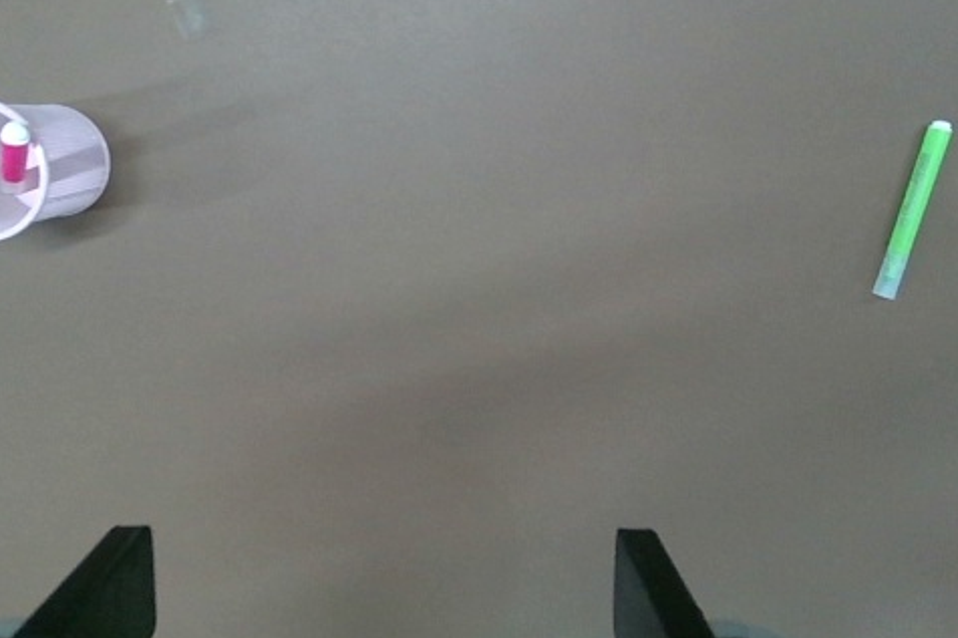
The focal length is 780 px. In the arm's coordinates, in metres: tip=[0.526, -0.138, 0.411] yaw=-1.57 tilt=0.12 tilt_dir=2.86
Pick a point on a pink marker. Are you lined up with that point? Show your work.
Pink marker: pixel (17, 137)
Going straight down, the gripper lands at: (440, 218)
Offset right in the picture ≈ -0.247 m
Offset up in the picture ≈ 0.071 m
Picture right, in the arm's axes = (cos(yaw), sin(yaw)) = (cos(-1.57), sin(-1.57)) = (0.001, -1.000)
Picture up, in the arm's axes = (-sin(yaw), cos(yaw)) = (1.000, 0.001)
Move = offset right × picture right + offset up × picture up = -0.247 × (0.001, -1.000) + 0.071 × (1.000, 0.001) = (0.071, 0.247) m
New position = tip + move = (0.526, -0.138) + (0.071, 0.247) = (0.597, 0.109) m
Distance to move = √(0.071² + 0.247²) = 0.257 m
Lined up (within 0.02 m)? 0.257 ≥ 0.02, so no
